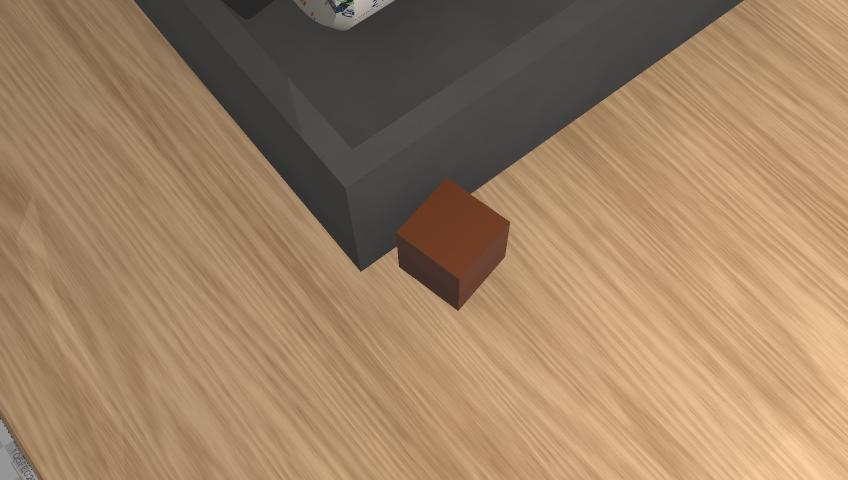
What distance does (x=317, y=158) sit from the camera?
0.353m

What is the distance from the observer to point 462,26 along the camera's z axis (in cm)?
46.8

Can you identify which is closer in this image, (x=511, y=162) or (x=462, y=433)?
(x=462, y=433)

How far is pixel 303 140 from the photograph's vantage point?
13.97 inches

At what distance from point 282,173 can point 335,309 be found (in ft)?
0.230

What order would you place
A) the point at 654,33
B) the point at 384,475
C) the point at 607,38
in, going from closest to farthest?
the point at 384,475
the point at 607,38
the point at 654,33

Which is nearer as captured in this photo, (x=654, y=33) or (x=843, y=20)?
(x=654, y=33)

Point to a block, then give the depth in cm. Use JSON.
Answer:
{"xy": [452, 243], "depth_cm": 38.0}

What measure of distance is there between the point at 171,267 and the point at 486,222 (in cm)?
14.3

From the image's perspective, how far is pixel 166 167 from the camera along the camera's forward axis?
0.437m

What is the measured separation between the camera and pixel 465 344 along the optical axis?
39.6cm

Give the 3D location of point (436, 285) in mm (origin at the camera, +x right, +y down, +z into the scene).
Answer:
(5, 19, 397)

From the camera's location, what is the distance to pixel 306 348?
0.396m

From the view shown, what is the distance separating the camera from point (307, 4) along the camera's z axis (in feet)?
1.491

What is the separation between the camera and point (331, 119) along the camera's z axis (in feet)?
1.457

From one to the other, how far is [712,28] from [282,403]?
0.922 feet

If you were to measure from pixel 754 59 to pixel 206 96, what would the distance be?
0.271 meters

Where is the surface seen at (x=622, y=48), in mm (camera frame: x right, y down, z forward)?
(89, -86, 419)
